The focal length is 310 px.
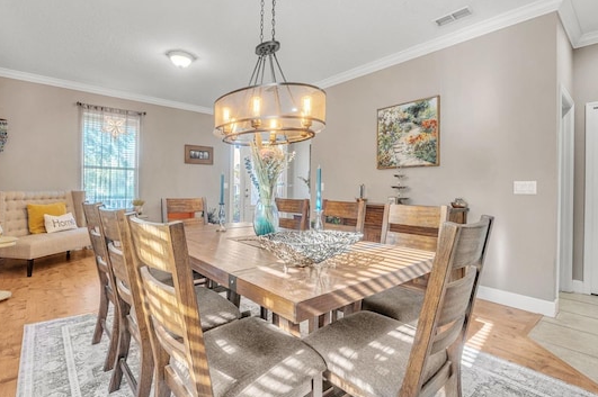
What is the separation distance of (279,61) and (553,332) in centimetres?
375

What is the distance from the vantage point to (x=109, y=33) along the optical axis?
3.06 meters

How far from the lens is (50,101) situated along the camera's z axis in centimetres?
433

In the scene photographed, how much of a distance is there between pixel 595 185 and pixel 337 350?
3.63 meters

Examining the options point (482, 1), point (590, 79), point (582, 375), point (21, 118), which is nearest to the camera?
point (582, 375)

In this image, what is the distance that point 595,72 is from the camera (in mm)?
3234

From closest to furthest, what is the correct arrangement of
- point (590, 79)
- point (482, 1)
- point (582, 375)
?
point (582, 375), point (482, 1), point (590, 79)

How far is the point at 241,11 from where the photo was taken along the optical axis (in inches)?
108

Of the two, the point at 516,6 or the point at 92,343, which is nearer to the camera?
the point at 92,343

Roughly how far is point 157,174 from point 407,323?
5033mm

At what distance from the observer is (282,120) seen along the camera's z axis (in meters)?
2.15

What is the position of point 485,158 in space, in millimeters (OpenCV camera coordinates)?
(1795, -395, 3071)

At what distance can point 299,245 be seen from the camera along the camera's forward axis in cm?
131

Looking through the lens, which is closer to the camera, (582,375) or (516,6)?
(582,375)

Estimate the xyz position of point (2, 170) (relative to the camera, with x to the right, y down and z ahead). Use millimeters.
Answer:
(-4101, -390, 4018)

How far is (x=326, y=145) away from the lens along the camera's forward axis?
450 cm

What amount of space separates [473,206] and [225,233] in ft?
8.12

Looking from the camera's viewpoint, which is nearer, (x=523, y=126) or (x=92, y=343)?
(x=92, y=343)

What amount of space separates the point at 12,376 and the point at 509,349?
3.00 meters

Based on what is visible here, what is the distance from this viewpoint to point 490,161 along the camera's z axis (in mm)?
3044

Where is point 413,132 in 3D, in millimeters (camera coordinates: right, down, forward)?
(1285, -754, 3538)

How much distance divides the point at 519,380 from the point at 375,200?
235 centimetres

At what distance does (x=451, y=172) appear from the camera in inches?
129
